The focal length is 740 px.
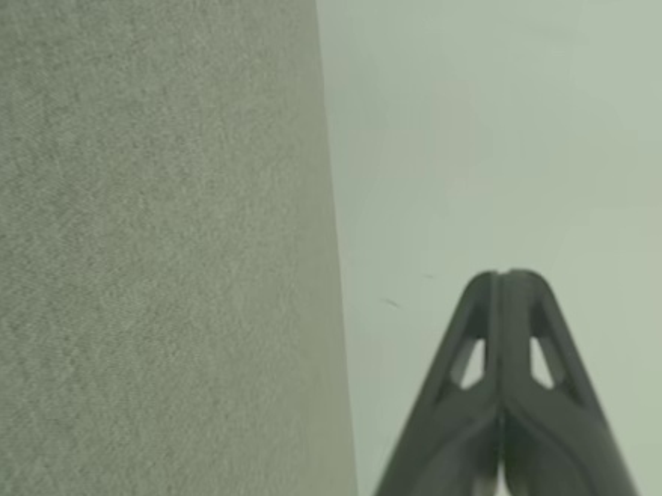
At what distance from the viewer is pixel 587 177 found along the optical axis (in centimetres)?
57.4

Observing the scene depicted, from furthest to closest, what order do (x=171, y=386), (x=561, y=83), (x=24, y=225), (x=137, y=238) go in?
(x=561, y=83), (x=171, y=386), (x=137, y=238), (x=24, y=225)

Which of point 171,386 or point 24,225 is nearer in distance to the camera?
point 24,225

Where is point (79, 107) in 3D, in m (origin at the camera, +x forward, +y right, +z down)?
(0.177, -0.055, -0.032)

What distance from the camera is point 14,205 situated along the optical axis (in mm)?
163

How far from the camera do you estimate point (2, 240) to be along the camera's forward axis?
162mm

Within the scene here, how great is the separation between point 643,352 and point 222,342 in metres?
0.495

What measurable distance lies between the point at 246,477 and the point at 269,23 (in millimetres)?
177

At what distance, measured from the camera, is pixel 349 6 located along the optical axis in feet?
1.810

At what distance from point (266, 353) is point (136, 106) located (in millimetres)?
142

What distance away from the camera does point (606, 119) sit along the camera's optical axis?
545 millimetres

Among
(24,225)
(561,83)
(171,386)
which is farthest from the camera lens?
(561,83)

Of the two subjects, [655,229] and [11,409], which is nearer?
[11,409]

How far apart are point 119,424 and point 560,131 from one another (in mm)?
442

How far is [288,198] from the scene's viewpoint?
327 mm

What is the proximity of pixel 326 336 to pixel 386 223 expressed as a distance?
0.238 metres

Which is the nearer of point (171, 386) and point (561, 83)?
point (171, 386)

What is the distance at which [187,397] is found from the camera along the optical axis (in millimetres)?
246

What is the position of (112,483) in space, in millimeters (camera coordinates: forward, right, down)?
(213, -57, 62)

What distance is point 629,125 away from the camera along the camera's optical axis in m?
0.543

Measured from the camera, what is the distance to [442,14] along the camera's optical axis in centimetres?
53.6

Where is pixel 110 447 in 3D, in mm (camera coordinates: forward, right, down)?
(209, -56, 51)

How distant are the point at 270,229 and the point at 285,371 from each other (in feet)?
0.254
